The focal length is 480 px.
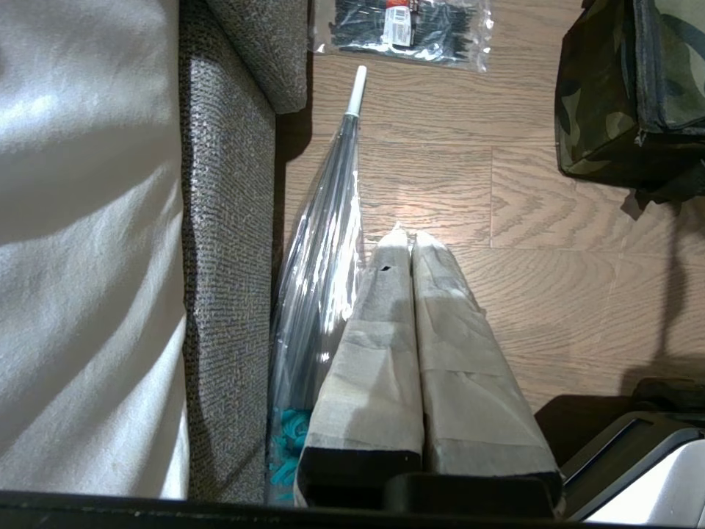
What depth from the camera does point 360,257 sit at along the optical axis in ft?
1.961

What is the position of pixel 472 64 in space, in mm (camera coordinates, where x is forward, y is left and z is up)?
(622, -157, 261)

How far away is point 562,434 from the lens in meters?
0.589

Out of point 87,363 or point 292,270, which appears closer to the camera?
point 87,363

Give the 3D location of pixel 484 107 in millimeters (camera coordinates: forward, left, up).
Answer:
(619, -171, 203)

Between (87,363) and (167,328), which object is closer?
(87,363)

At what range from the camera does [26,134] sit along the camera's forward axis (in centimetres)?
16.2

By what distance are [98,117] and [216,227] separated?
0.410 feet

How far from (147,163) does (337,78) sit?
44.3 centimetres

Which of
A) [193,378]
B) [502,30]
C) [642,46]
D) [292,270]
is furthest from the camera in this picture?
[502,30]

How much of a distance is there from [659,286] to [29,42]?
664 millimetres

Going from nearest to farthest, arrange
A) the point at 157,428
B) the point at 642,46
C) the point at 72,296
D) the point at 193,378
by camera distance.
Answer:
the point at 72,296
the point at 157,428
the point at 193,378
the point at 642,46

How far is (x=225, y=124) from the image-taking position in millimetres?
332

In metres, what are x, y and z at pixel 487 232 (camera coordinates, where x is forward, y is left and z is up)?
(0.607, -0.172, 0.040)

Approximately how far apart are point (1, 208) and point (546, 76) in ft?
2.071

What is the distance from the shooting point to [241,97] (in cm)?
36.8

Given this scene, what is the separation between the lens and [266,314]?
18.75 inches

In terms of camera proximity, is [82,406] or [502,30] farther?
[502,30]

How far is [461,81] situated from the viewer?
0.622 m

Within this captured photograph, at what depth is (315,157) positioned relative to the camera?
0.627 metres

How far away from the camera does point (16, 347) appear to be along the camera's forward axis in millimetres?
158

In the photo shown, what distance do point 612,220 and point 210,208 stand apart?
0.511m

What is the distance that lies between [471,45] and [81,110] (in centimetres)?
55.2
